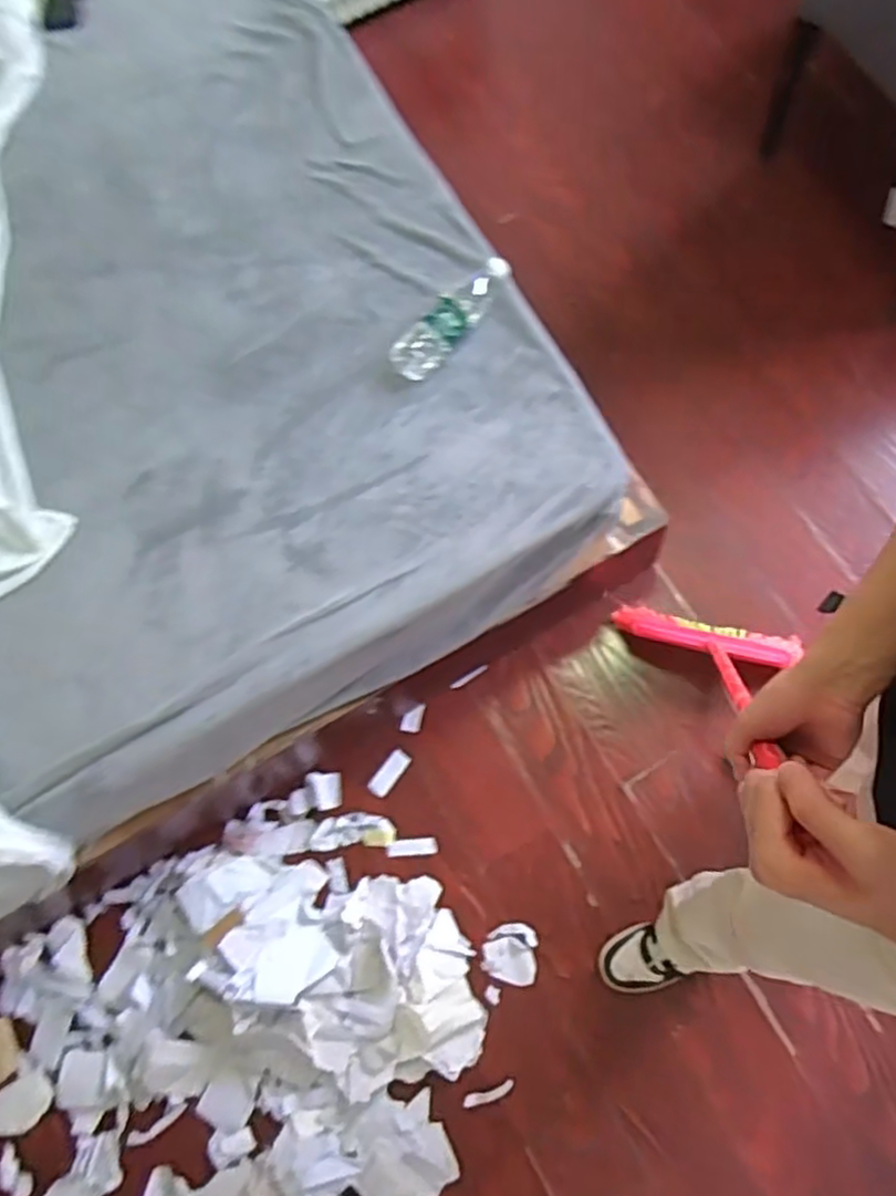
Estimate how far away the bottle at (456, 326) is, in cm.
116.3
